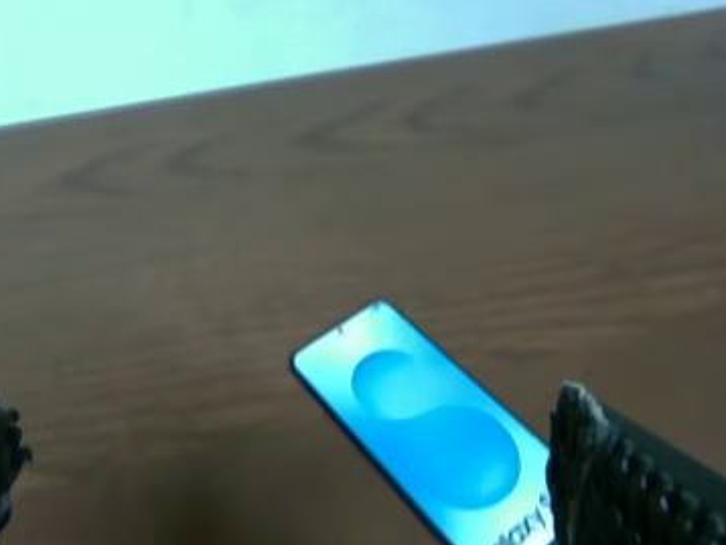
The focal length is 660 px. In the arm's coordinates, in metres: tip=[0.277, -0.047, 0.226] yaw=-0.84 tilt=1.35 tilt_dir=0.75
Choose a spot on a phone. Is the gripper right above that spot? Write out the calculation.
Phone: at (422, 430)
Where the gripper would land: below the picture
Error right in the picture ≈ 0.060 m
Error up in the picture ≈ 0.139 m
Picture right, in the arm's axes = (cos(yaw), sin(yaw)) = (cos(-0.84), sin(-0.84)) = (0.667, -0.745)
Picture up, in the arm's axes = (-sin(yaw), cos(yaw)) = (0.745, 0.667)
Move = error right * picture right + error up * picture up = 0.060 * (0.667, -0.745) + 0.139 * (0.745, 0.667) = (0.144, 0.048) m
Goal = tip + move = (0.277, -0.047) + (0.144, 0.048) = (0.421, 0.001) m
Distance to move = sqrt(0.144^2 + 0.048^2) = 0.152 m
Lined up (within 0.02 m)? 0.152 >= 0.02, so no
